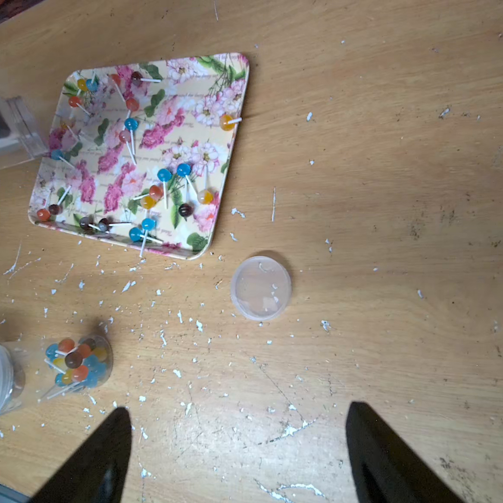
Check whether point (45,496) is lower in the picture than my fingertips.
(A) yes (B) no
(A) yes
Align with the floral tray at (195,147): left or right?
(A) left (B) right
(A) left
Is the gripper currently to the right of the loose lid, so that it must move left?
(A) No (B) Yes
(A) No
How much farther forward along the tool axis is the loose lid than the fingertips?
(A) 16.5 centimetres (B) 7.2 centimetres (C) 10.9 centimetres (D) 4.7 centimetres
(A) 16.5 centimetres
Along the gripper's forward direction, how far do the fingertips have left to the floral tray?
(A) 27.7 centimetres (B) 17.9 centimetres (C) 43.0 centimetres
(A) 27.7 centimetres
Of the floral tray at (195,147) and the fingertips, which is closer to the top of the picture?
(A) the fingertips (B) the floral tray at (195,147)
(B) the floral tray at (195,147)
